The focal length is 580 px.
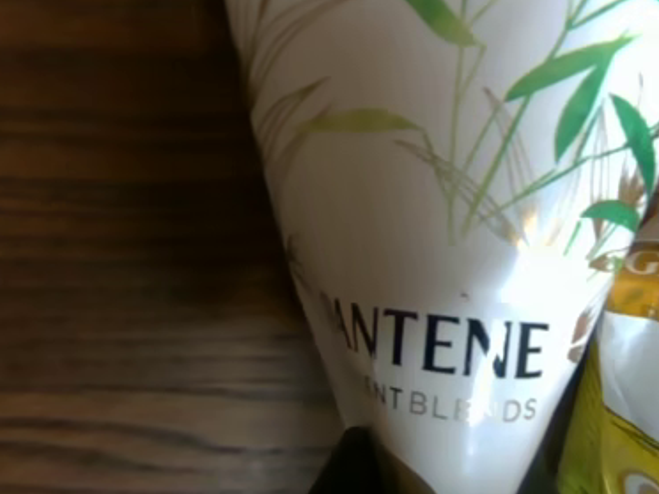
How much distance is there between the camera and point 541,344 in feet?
0.212

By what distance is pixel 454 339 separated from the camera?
6.4 centimetres

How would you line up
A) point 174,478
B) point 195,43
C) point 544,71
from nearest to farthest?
point 544,71 < point 195,43 < point 174,478

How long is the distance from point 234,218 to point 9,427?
61mm

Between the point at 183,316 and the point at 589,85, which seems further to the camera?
the point at 183,316

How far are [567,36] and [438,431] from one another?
47 millimetres

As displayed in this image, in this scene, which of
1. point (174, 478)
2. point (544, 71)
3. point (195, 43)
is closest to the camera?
point (544, 71)

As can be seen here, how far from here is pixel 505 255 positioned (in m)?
0.063

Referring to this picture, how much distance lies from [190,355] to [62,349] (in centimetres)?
2.3

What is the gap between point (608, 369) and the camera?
3.18 inches

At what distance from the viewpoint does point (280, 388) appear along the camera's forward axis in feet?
0.383

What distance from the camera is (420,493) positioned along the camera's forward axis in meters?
0.067

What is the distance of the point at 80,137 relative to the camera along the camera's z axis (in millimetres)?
105

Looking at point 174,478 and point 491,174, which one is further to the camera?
point 174,478

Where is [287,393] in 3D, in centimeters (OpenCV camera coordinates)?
(-0.8, 2.9, 11.7)

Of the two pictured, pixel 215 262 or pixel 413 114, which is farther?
pixel 215 262

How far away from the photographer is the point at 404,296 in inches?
2.57

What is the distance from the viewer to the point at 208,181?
0.348ft

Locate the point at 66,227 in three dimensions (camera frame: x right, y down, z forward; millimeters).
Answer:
(-46, -3, 109)

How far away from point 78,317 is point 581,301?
0.296ft

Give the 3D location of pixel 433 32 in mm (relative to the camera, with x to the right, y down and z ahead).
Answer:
(12, -24, 63)

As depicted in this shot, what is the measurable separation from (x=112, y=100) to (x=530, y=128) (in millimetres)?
72

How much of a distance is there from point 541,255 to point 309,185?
0.029 meters
